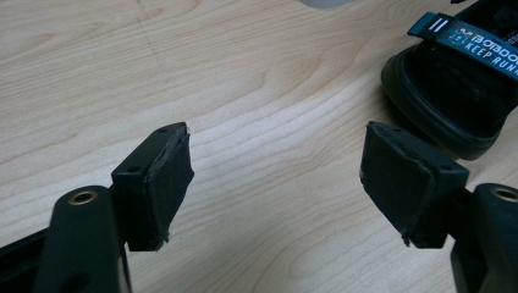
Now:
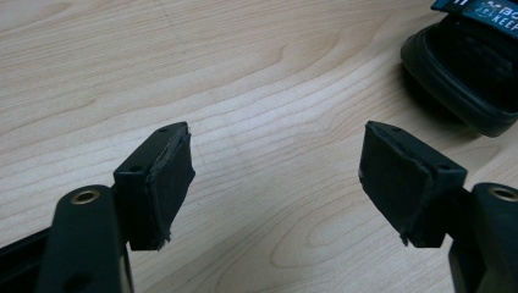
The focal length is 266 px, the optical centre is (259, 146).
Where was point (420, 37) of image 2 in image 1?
[399, 60]
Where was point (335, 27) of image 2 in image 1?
[317, 49]
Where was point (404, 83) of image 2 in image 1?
[386, 105]
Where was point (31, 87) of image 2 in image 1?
[11, 122]
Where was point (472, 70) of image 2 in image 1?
[448, 95]
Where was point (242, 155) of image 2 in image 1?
[224, 186]
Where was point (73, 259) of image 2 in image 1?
on the gripper
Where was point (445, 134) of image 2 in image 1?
hidden
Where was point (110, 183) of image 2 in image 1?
hidden
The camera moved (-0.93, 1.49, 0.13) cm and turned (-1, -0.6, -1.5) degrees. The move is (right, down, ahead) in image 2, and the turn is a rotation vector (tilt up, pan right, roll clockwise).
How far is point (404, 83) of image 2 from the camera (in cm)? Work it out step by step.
Same point in image 1: (386, 105)
Lens distortion: small
With the camera's turn undone = (386, 105) rotated by (1, 0.6, 1.5) degrees = (391, 103)
Disparity in y = 103 − 83 = 20 px
Pixels from centre = 103 − 146 = -43 px
Depth = (focal length × move down − pixels from centre × move ahead) ÷ disparity = (266 × 1.49 − (-43) × 0.13) ÷ 20 = (396.34 − (-5.59)) ÷ 20 = 401.93 ÷ 20 = 20.1 cm
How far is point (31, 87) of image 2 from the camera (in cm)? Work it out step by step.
Same point in image 1: (11, 122)
Lens distortion: small
With the camera's turn undone = (11, 122) rotated by (1, 0.6, 1.5) degrees = (16, 111)
Disparity in y = 111 − 87 = 24 px
Pixels from centre = 111 − 146 = -35 px
Depth = (focal length × move down − pixels from centre × move ahead) ÷ disparity = (266 × 1.49 − (-35) × 0.13) ÷ 24 = (396.34 − (-4.55)) ÷ 24 = 400.89 ÷ 24 = 16.7 cm
